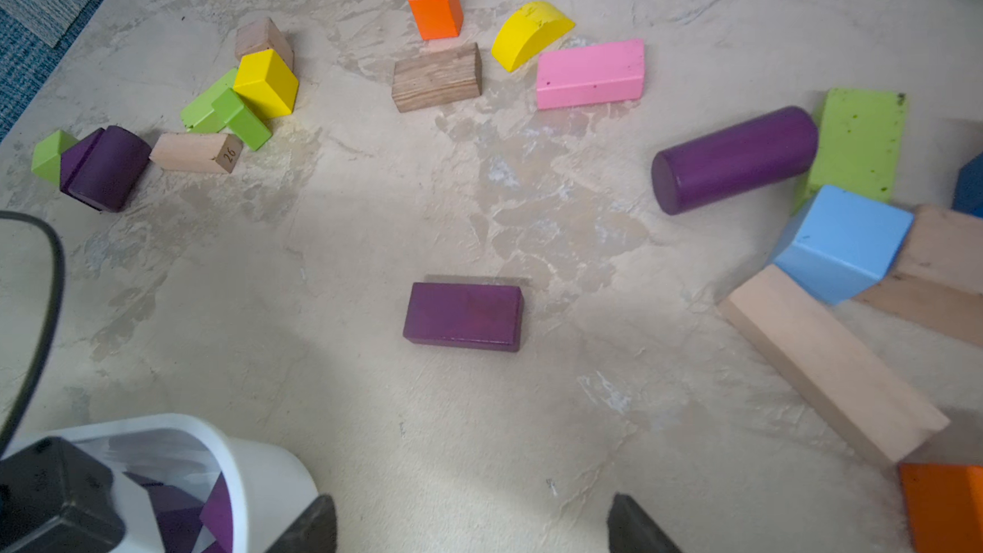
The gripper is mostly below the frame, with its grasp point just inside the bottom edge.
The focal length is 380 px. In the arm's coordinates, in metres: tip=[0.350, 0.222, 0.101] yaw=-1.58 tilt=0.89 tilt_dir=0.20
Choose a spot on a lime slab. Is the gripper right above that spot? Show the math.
Lime slab: at (858, 145)
Where the gripper would land: (522, 507)
Error right in the picture ≈ 0.160 m
Error up in the picture ≈ 0.140 m
Picture right, in the arm's axes = (cos(yaw), sin(yaw)) = (cos(-1.58), sin(-1.58)) = (-0.009, -1.000)
Picture up, in the arm's axes = (-sin(yaw), cos(yaw)) = (1.000, -0.009)
Move = error right × picture right + error up × picture up = 0.160 × (-0.009, -1.000) + 0.140 × (1.000, -0.009) = (0.139, -0.161) m
New position = tip + move = (0.350, 0.222) + (0.139, -0.161) = (0.489, 0.061) m
Length of the move = √(0.139² + (-0.161)²) = 0.213 m
Lined up (within 0.02 m)? 0.213 ≥ 0.02, so no
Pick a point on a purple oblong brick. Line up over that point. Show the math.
Purple oblong brick: at (464, 316)
Where the gripper would land: (522, 507)
Error right in the picture ≈ -0.024 m
Error up in the picture ≈ 0.082 m
Picture right, in the arm's axes = (cos(yaw), sin(yaw)) = (cos(-1.58), sin(-1.58)) = (-0.009, -1.000)
Picture up, in the arm's axes = (-sin(yaw), cos(yaw)) = (1.000, -0.009)
Move = error right × picture right + error up × picture up = -0.024 × (-0.009, -1.000) + 0.082 × (1.000, -0.009) = (0.082, 0.023) m
New position = tip + move = (0.350, 0.222) + (0.082, 0.023) = (0.432, 0.245) m
Length of the move = √(0.082² + 0.023²) = 0.085 m
Lined up already (within 0.02 m)? 0.085 ≥ 0.02, so no
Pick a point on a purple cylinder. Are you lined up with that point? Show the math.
Purple cylinder: at (732, 158)
Where the gripper would land: (522, 507)
Error right in the picture ≈ 0.105 m
Error up in the picture ≈ 0.135 m
Picture right, in the arm's axes = (cos(yaw), sin(yaw)) = (cos(-1.58), sin(-1.58)) = (-0.009, -1.000)
Picture up, in the arm's axes = (-sin(yaw), cos(yaw)) = (1.000, -0.009)
Move = error right × picture right + error up × picture up = 0.105 × (-0.009, -1.000) + 0.135 × (1.000, -0.009) = (0.134, -0.106) m
New position = tip + move = (0.350, 0.222) + (0.134, -0.106) = (0.484, 0.116) m
Length of the move = √(0.134² + (-0.106)²) = 0.171 m
Lined up (within 0.02 m)? 0.171 ≥ 0.02, so no
